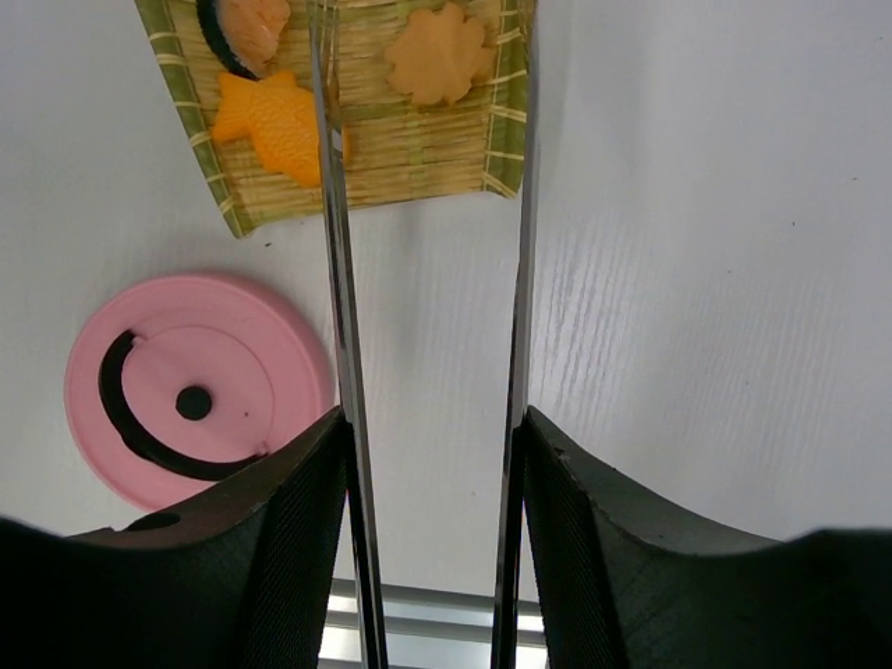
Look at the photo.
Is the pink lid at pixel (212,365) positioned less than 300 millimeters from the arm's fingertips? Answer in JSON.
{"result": true}

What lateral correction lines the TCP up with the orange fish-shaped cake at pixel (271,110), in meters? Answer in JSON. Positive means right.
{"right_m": -0.066}

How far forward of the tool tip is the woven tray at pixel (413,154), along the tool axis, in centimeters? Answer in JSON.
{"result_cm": 13.2}

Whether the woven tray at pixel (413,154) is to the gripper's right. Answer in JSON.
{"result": false}

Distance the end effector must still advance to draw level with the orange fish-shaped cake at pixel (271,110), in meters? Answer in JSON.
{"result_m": 0.130}

